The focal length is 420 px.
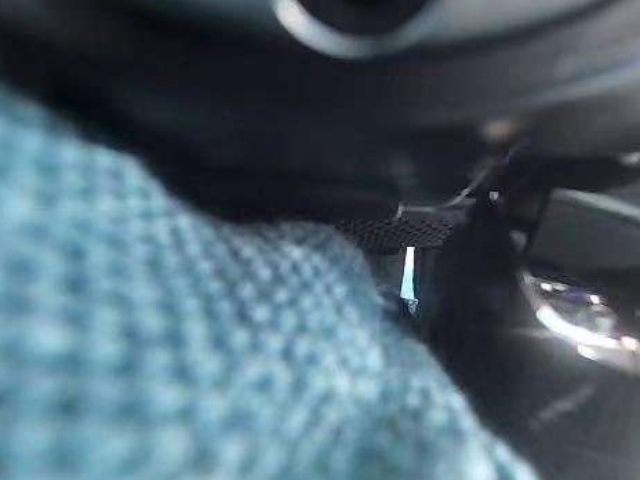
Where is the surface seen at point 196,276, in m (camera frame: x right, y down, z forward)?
(-0.018, 0.006, 0.064)

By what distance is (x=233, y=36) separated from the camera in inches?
1.98

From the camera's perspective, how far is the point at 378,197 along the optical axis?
0.071 metres

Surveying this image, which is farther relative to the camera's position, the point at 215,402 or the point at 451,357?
the point at 451,357

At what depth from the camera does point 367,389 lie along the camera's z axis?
0.220 feet

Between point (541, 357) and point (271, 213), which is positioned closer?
point (541, 357)

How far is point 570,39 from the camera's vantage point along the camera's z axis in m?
0.046

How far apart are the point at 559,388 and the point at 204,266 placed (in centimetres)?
5.5

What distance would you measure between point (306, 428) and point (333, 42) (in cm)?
5.0

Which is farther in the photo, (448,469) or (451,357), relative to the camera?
(451,357)

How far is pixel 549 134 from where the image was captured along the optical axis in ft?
0.183

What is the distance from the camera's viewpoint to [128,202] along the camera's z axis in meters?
0.064

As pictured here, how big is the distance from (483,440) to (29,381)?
56 mm

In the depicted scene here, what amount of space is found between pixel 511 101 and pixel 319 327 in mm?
43

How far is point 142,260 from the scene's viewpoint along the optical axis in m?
0.060

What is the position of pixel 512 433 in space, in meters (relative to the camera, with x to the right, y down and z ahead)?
(0.030, 0.030, 0.061)

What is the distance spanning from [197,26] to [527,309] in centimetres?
5.6

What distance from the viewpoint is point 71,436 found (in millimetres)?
43

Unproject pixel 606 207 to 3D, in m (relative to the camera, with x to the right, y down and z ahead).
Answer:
(0.042, -0.005, 0.059)

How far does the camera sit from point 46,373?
0.149ft

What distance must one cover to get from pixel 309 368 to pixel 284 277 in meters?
0.017
